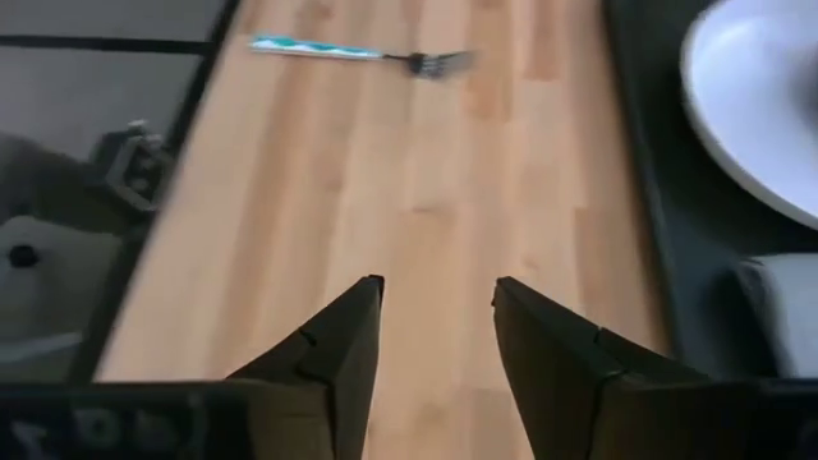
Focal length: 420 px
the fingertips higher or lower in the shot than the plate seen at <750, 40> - lower
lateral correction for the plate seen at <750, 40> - right
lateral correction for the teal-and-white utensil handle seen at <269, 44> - left
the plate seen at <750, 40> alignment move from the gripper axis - 11.4 in to the right; 3.3 in up
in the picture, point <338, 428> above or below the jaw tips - below
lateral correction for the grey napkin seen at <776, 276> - right
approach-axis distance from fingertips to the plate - 11.9 in
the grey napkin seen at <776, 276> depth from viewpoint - 10.3 in
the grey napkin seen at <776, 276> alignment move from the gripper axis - 8.8 in to the right; 2.5 in down
